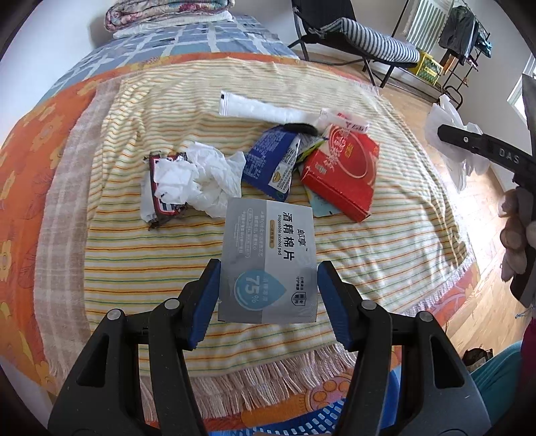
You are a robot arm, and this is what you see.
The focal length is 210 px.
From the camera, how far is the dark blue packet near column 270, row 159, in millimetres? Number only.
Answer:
185
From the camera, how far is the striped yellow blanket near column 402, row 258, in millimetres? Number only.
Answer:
191
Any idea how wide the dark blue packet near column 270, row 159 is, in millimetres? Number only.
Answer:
46
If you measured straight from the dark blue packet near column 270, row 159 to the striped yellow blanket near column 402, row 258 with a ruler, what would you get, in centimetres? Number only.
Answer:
17.7
